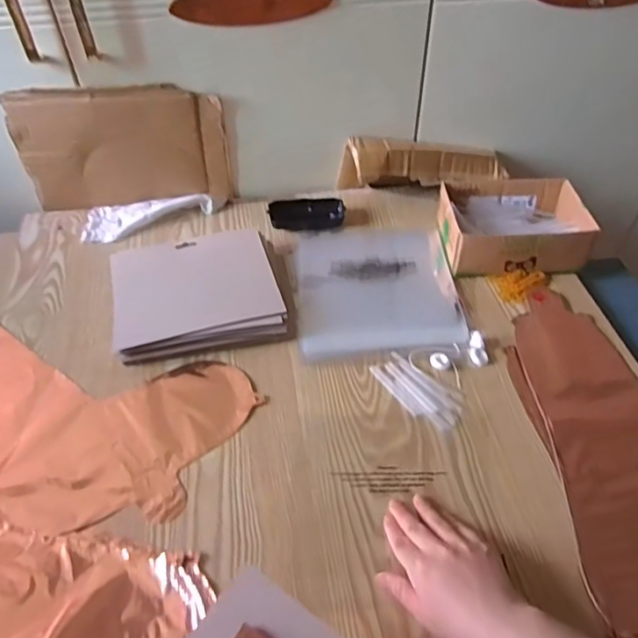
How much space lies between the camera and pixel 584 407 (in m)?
0.593

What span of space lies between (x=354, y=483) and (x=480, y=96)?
625mm

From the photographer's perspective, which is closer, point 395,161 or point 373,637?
point 373,637

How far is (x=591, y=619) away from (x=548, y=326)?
33.2 cm

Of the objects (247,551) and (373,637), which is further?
(247,551)

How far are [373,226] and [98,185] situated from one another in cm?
41.6

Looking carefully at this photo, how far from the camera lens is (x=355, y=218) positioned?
83.3 cm

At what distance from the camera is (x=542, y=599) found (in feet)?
1.551

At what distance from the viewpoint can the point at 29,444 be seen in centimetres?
58.4

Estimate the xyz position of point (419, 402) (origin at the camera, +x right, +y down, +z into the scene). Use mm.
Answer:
(113, 93, 606)

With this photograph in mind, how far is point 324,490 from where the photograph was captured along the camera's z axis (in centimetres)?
54.1

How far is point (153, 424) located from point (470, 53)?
66.6cm

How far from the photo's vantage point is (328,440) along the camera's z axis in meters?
0.576

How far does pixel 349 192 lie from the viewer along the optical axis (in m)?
0.880

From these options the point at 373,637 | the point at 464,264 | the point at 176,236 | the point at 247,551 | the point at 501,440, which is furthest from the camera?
the point at 176,236

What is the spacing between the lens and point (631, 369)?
63.1cm

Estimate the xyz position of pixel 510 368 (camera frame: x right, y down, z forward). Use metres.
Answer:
(0.226, 0.058, 0.637)

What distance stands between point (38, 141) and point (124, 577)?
585mm

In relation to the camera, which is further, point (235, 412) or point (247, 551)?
point (235, 412)

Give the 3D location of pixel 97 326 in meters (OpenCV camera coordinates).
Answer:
(-0.275, 0.010, 0.691)

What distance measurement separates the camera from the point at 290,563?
0.493 meters

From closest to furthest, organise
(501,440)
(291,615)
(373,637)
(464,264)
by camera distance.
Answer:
1. (291,615)
2. (373,637)
3. (501,440)
4. (464,264)

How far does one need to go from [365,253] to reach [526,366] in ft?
0.883
